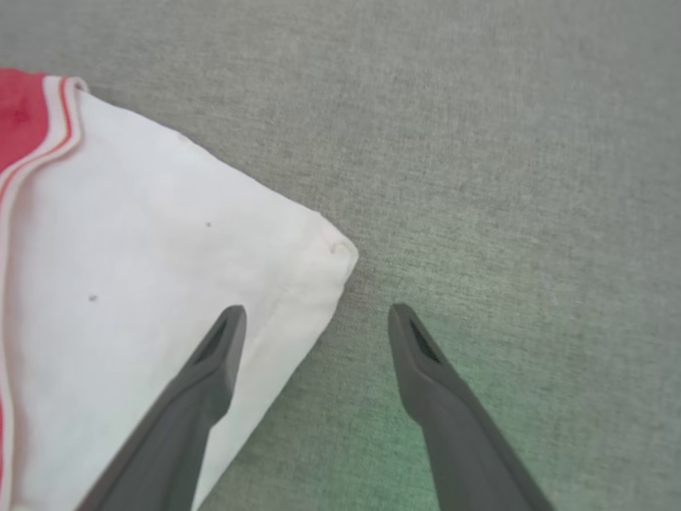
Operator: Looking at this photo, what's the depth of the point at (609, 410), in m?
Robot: 0.123 m
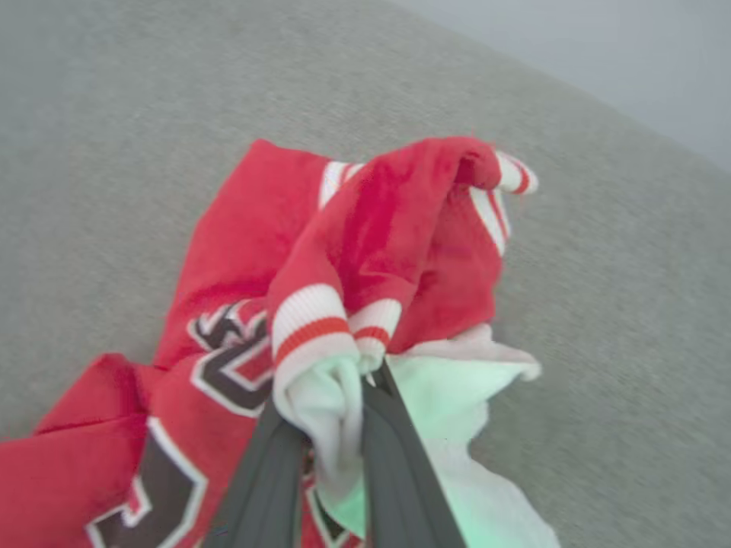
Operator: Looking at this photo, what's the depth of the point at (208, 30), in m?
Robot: 0.247 m
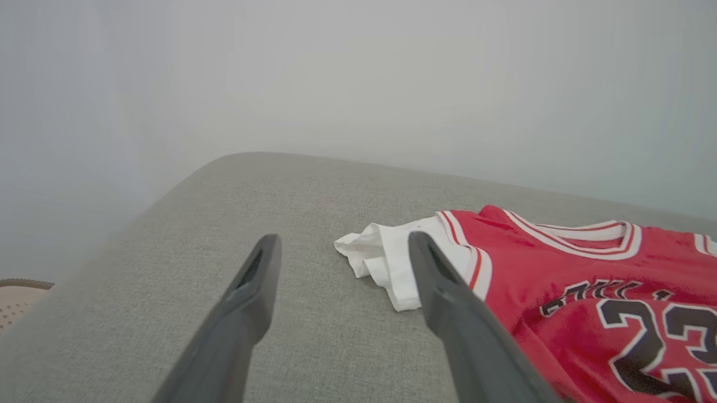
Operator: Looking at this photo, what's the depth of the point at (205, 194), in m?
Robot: 0.413 m
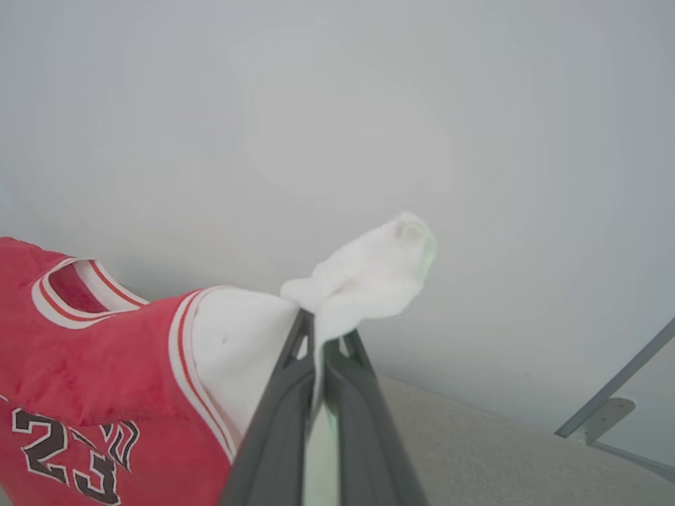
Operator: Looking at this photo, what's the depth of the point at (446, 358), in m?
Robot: 0.613 m
